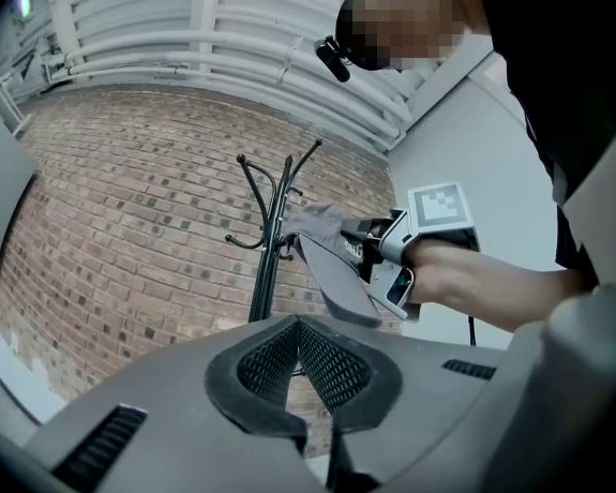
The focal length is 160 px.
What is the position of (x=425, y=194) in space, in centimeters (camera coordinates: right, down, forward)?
(13.4, -5.7, 15.7)

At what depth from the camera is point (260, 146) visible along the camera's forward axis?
2.774 ft

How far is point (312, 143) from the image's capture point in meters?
1.037

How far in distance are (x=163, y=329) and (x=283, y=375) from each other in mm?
693

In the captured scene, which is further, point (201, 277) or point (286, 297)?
point (286, 297)

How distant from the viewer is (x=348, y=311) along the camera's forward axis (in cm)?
16.6

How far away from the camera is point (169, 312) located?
0.480 meters

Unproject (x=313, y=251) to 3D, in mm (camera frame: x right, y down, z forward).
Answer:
(7, 7, 224)

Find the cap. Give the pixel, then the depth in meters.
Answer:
(334,260), 0.223 meters

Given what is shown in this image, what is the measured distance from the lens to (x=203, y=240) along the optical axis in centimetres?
60.0

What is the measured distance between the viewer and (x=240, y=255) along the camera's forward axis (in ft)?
2.152

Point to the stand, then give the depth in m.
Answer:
(269, 244), 0.419 m

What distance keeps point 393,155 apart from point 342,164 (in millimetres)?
704

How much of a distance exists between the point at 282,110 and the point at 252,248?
3.968 ft

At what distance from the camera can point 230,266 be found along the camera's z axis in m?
0.628

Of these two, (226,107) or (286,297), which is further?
(226,107)

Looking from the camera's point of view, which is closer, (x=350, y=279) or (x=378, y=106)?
(x=350, y=279)

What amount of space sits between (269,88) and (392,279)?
140.0cm

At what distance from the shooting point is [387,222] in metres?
0.203
